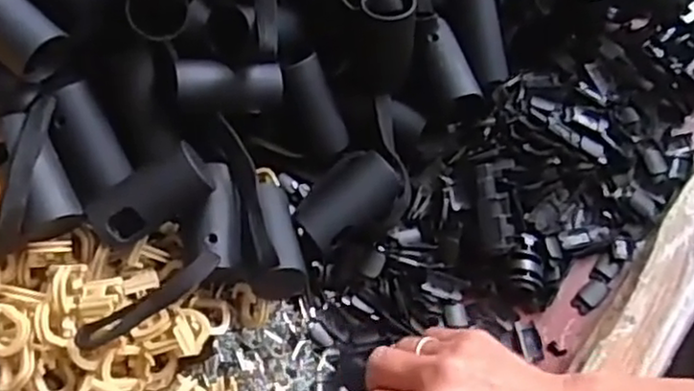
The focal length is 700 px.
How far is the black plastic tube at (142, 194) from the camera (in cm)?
36.6
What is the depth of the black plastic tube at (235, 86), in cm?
39.8
